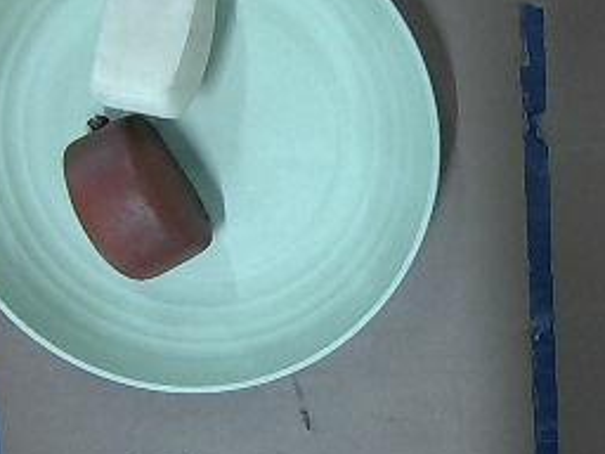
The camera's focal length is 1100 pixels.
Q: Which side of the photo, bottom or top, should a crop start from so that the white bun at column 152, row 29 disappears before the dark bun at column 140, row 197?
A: Top
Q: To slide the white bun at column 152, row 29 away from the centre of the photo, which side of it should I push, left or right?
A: Right
